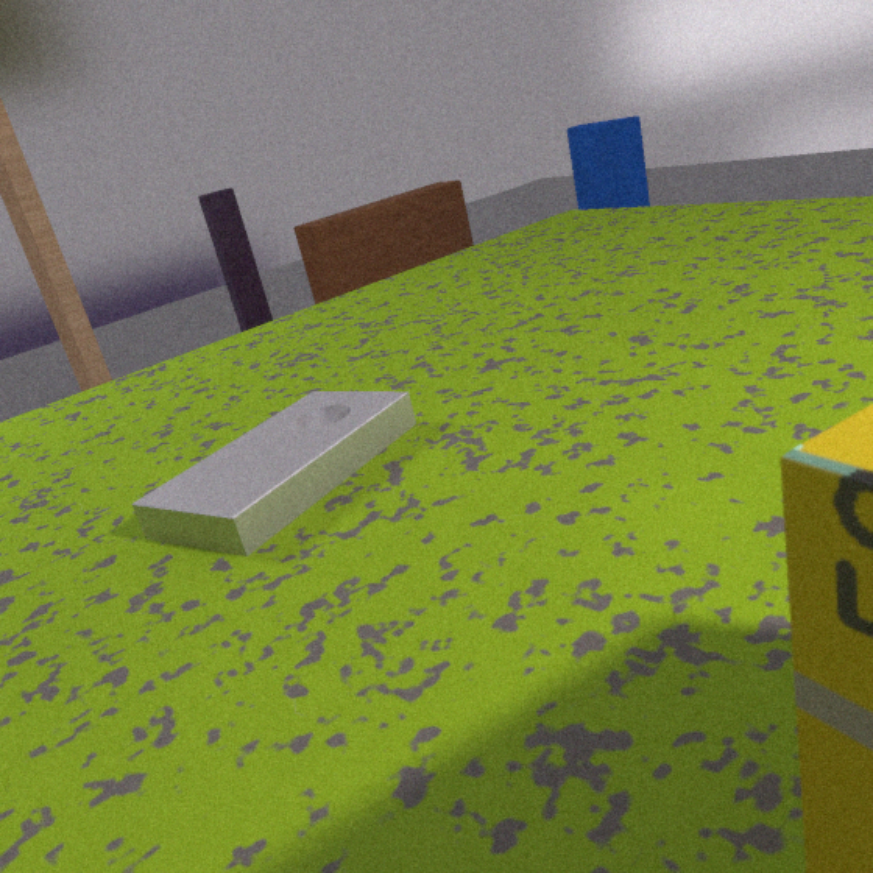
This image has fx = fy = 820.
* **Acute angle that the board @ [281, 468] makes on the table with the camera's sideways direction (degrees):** 58
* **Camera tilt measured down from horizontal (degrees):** 22
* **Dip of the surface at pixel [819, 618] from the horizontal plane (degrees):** 90
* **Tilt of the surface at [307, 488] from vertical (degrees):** 0
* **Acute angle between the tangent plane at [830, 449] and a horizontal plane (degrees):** 1
